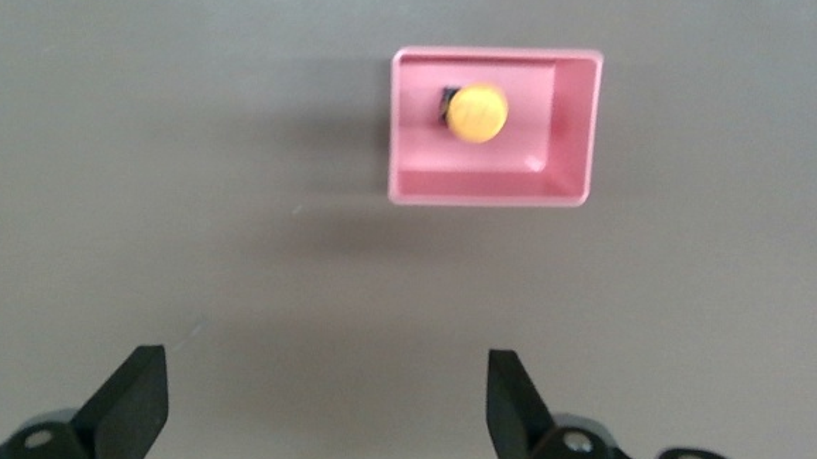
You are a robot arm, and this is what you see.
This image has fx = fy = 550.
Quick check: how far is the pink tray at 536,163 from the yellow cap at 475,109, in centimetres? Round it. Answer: Straight line: 12 centimetres.
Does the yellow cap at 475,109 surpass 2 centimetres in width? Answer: yes
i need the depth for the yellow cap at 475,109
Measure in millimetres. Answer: About 368 millimetres.
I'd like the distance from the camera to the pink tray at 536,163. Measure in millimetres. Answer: Roughly 461 millimetres from the viewpoint.
